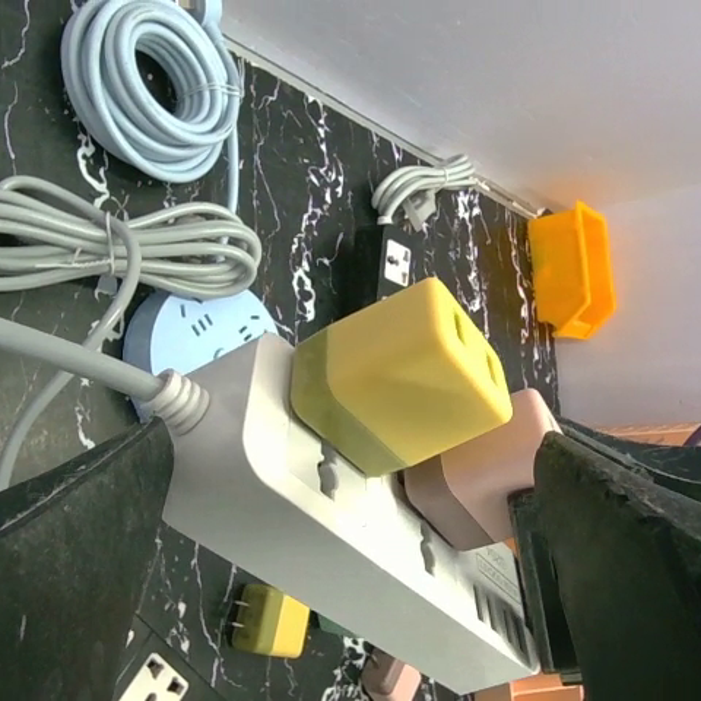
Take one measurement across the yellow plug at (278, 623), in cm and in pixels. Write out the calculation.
True size: about 4.9 cm
Opposite edges: (237, 613), (306, 630)
Apparent size = sqrt((306 - 237)^2 + (630 - 613)^2) = 71 px
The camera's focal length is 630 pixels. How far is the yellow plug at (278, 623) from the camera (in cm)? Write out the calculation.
Distance from the camera = focal length * true size / apparent size = 630 * 4.9 / 71 = 43.5 cm
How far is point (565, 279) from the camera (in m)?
0.863
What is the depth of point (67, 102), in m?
0.368
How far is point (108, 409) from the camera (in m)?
0.366
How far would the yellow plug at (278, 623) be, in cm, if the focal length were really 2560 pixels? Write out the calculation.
Distance from the camera = focal length * true size / apparent size = 2560 * 4.9 / 71 = 176.7 cm
